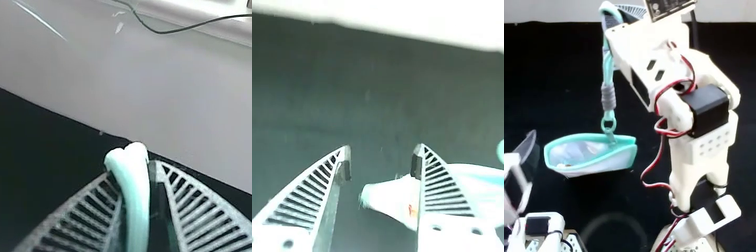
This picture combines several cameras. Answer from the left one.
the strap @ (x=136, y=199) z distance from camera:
11.8 cm.
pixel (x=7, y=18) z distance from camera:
62.1 cm.
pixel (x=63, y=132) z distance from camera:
68.9 cm.
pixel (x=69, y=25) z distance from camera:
53.2 cm.
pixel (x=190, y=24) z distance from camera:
40.2 cm.
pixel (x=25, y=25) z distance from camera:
60.4 cm.
